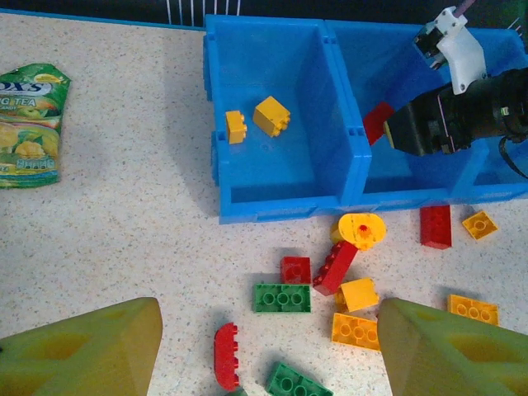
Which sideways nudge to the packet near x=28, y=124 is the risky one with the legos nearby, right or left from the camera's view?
Right

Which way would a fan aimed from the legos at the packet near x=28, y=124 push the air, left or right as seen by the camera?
Left

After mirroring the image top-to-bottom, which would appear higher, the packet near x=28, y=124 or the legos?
The legos

